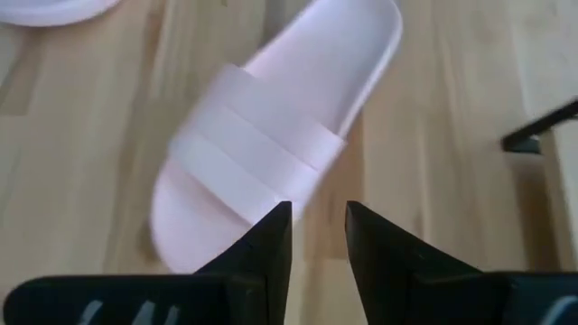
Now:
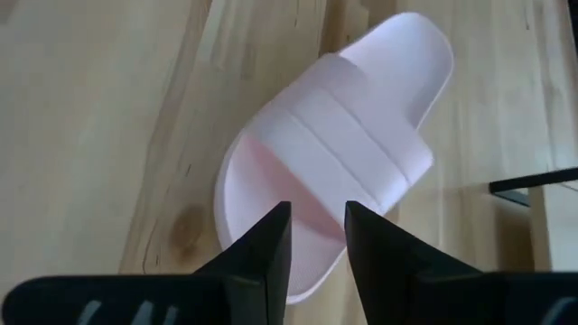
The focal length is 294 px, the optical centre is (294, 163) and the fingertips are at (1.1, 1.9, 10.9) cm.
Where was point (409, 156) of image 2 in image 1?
[311, 146]
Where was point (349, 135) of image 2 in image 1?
[247, 138]
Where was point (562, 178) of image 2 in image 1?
[570, 113]
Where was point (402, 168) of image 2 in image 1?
[304, 159]
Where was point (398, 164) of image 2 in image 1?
[299, 157]
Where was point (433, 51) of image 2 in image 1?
[378, 16]
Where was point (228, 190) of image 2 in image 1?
[161, 201]
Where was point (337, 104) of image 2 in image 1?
[232, 113]
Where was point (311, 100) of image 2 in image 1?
[209, 116]
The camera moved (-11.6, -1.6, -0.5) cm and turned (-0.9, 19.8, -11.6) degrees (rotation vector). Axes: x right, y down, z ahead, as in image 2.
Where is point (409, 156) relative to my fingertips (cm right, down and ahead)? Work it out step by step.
Same point in image 1: (311, 146)
Lens distortion: small
With the camera's turn undone = (311, 146) rotated by (0.9, -19.8, 11.6) degrees = (211, 134)
Shift in x = 211 − 409 = -198 px
Pixels from centre = 211 − 294 = -83 px
Depth = (focal length × move right − pixels from centre × move ahead) ÷ shift = (294 × (-11.6) − (-83) × (-0.5)) ÷ (-198) = (-3410.4 − 41.5) ÷ (-198) = -3451.9 ÷ (-198) = 17.4 cm
Right of the camera = (x − centre x) × depth ÷ focal length = (409 − 294) × 17.4 ÷ 294 = 6.8 cm
Down from the camera = (y − centre y) × depth ÷ focal length = (156 − 163) × 17.4 ÷ 294 = -0.4 cm
Offset = (right, down, depth) − fingertips = (6.8, -0.4, 17.4) − (1.1, 1.9, 10.9) = (5.7, -2.3, 6.5) cm
If I closed now, would that point be between the fingertips? no
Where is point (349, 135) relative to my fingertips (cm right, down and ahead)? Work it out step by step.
Same point in image 1: (247, 138)
Lens distortion: small
With the camera's turn undone = (247, 138) rotated by (0.9, -19.8, 11.6) degrees = (140, 109)
Shift in x = 140 − 349 = -209 px
Pixels from centre = 140 − 294 = -154 px
Depth = (focal length × move right − pixels from centre × move ahead) ÷ shift = (294 × (-11.6) − (-154) × (-0.5)) ÷ (-209) = (-3410.4 − 77) ÷ (-209) = -3487.4 ÷ (-209) = 16.7 cm
Right of the camera = (x − centre x) × depth ÷ focal length = (349 − 294) × 16.7 ÷ 294 = 3.1 cm
Down from the camera = (y − centre y) × depth ÷ focal length = (135 − 163) × 16.7 ÷ 294 = -1.6 cm
Offset = (right, down, depth) − fingertips = (3.1, -1.6, 16.7) − (1.1, 1.9, 10.9) = (2.0, -3.5, 5.8) cm
If I closed now, would that point be between the fingertips? no
